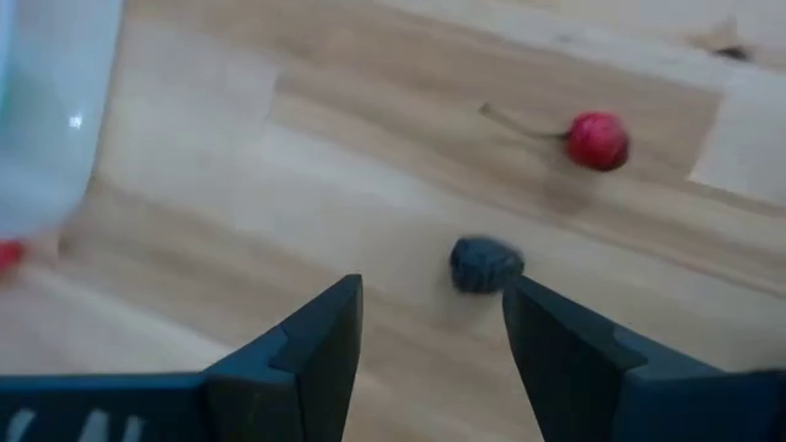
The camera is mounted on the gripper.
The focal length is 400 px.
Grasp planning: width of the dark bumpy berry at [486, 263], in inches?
1.1
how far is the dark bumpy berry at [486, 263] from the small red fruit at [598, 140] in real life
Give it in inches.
2.3
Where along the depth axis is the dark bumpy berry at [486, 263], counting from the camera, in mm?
153
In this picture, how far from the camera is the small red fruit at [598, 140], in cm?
14.1
